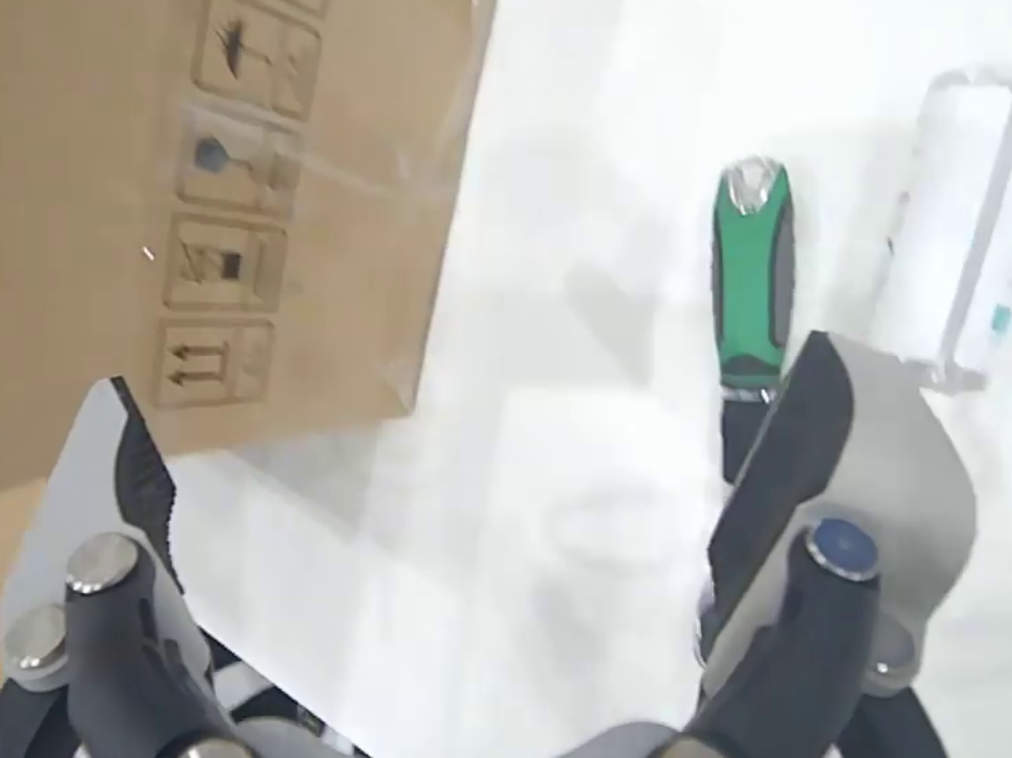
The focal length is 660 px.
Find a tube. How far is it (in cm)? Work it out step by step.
Position in the image: (974, 224)
Edge pixels: (927, 378), (1009, 67)
Size in pixels = sqrt((1009 - 927)^2 + (378 - 67)^2) = 322 px
Actual size: about 10.1 cm
Depth = focal length * actual size / size in pixels = 660 * 10.1 / 322 = 20.7 cm
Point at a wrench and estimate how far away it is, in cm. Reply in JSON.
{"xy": [750, 276], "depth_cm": 24.7}
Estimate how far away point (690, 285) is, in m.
0.284
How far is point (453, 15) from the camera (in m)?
0.318
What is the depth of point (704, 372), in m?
0.282
